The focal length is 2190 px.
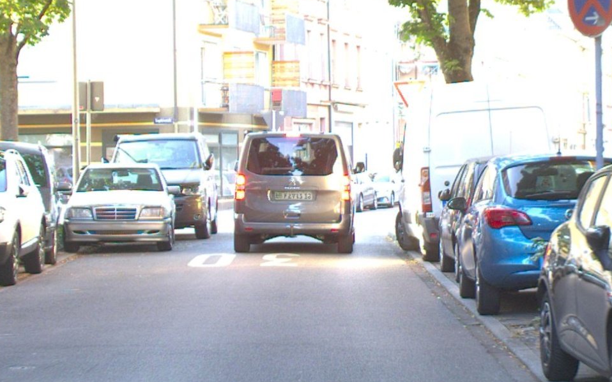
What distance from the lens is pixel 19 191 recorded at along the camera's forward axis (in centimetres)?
2824

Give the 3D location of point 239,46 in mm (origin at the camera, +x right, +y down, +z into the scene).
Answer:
(-2301, -4946, 75663)

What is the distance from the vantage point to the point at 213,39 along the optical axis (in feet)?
236

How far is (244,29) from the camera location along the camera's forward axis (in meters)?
72.5

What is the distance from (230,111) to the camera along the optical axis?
7266cm

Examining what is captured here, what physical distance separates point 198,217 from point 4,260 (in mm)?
14907

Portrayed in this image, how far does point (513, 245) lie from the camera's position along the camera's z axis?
774 inches

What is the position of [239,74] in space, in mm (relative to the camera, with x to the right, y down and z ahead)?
(-2302, -3998, 75620)

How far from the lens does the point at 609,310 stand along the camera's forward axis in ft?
40.7

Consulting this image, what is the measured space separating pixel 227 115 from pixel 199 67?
2.96 meters

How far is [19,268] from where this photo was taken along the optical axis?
86.4 ft

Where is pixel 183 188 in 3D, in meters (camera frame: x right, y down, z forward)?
(-2.03, -0.04, 36.21)

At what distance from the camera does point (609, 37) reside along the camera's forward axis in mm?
16699

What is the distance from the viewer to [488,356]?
55.2ft
